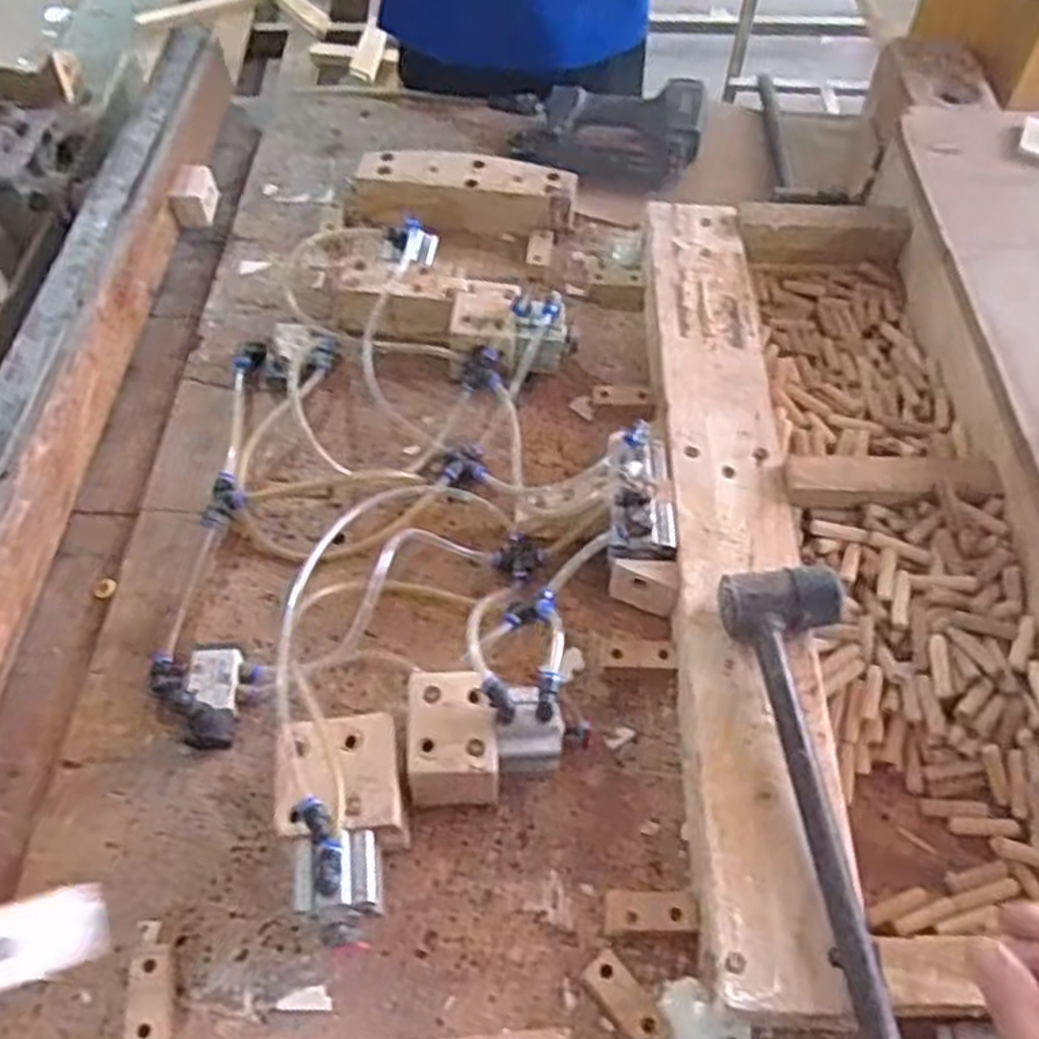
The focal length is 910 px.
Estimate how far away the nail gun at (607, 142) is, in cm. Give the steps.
Edge pixels: (508, 144), (702, 130)
True size ~ 24.4 cm
Size in pixels = sqrt((702 - 508)**2 + (144 - 130)**2) = 195 px
Distance from the camera = focal length * true size / size in pixels = 910 * 24.4 / 195 = 113.9 cm
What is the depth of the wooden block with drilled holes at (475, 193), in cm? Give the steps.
Edge pixels: (350, 182), (575, 202)
True size ~ 26.3 cm
Size in pixels = sqrt((575 - 350)**2 + (202 - 182)**2) = 226 px
Distance from the camera = focal length * true size / size in pixels = 910 * 26.3 / 226 = 105.9 cm
